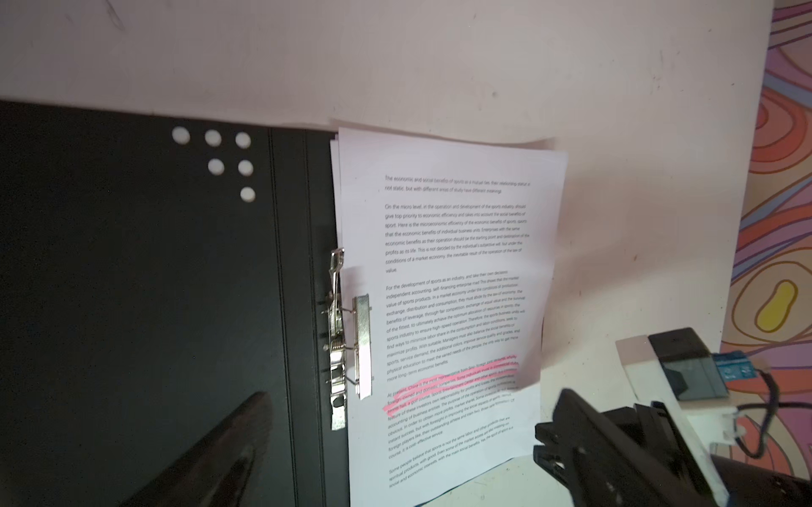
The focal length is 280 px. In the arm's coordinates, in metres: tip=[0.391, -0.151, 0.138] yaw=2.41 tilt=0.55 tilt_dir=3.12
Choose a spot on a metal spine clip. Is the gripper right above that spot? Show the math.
Metal spine clip: pixel (362, 307)
Going straight down, the gripper lands at: (333, 307)
Gap right in the image ≈ 0.015 m
Gap up in the image ≈ 0.004 m
Image right, in the arm's axes = (cos(yaw), sin(yaw)) = (cos(2.41), sin(2.41)) = (-0.744, 0.668)
Image up, in the arm's axes = (-sin(yaw), cos(yaw)) = (-0.668, -0.744)
Move = gap right × image right + gap up × image up = 0.015 × (-0.744, 0.668) + 0.004 × (-0.668, -0.744) = (-0.014, 0.007) m
Goal = tip + move = (0.391, -0.151) + (-0.014, 0.007) = (0.377, -0.144) m
Length of the move = √((-0.014)² + 0.007²) = 0.016 m
Lined up (within 0.02 m)? 0.016 < 0.02, so yes
